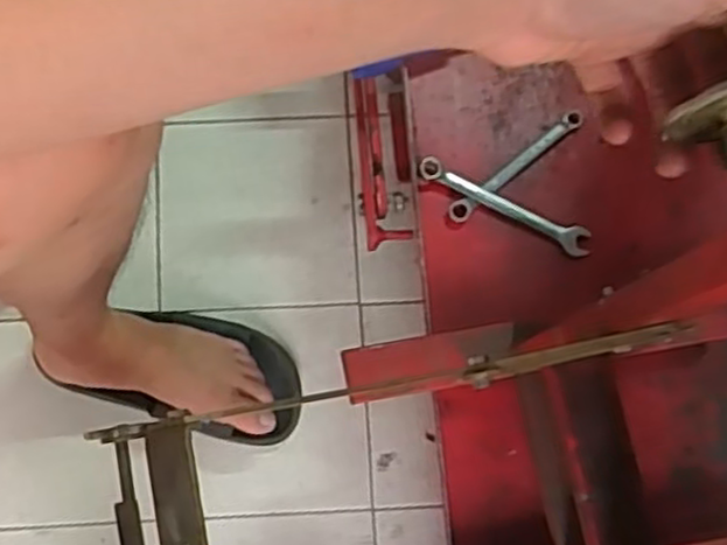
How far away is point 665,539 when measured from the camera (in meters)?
0.603

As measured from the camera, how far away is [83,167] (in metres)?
0.335

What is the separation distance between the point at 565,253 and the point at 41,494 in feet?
1.733

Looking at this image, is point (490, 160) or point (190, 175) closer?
point (490, 160)

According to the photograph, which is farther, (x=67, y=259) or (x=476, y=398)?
(x=476, y=398)

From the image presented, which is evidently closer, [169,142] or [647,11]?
[647,11]

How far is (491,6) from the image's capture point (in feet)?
0.930

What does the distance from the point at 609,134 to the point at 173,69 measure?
7.26 inches

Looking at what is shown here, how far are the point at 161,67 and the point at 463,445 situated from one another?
1.429 feet

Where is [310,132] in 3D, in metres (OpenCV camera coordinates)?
(-0.055, -0.145, 0.865)

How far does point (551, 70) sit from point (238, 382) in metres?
0.382

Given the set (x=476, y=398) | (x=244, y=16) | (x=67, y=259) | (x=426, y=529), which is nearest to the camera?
(x=244, y=16)

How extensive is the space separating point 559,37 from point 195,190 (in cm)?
59.9

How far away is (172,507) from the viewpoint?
1.295ft

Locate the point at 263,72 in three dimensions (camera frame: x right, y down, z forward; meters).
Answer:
(-0.035, -0.070, 0.294)

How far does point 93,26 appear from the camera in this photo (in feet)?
0.869

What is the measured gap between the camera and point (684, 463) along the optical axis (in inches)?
25.19

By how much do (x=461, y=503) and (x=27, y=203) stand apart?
42.1 centimetres

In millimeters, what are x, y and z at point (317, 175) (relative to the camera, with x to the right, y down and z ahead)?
(-47, -99, 857)

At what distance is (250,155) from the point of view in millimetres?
859

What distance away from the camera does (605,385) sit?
552 millimetres

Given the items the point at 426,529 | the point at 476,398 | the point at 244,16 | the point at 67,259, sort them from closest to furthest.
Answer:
the point at 244,16
the point at 67,259
the point at 476,398
the point at 426,529

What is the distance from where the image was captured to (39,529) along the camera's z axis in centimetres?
77.2
